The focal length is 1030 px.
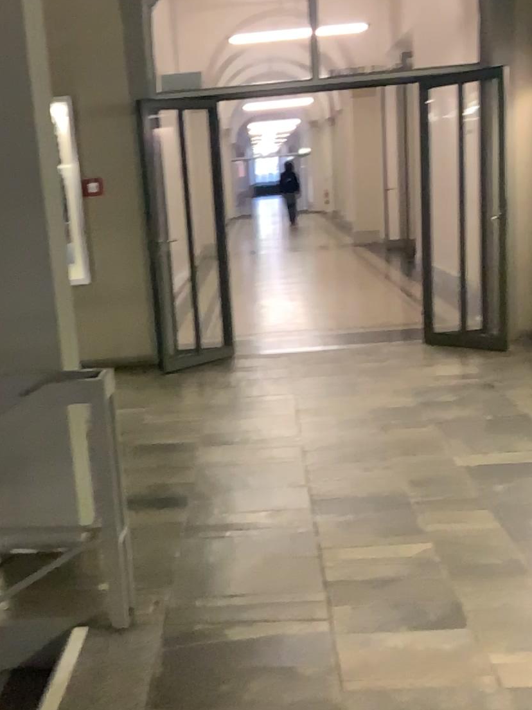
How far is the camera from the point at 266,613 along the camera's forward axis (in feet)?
11.8

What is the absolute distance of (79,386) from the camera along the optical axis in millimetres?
3635

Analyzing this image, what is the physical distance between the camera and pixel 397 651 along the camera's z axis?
3245 mm

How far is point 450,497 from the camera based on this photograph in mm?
4699

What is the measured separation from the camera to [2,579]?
3.94 metres

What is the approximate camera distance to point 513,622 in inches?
134

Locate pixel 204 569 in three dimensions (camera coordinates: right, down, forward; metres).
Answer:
(-0.24, 0.85, 4.02)

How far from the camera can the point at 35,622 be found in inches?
144

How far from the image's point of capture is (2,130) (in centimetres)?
402

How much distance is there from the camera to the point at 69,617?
3.66m
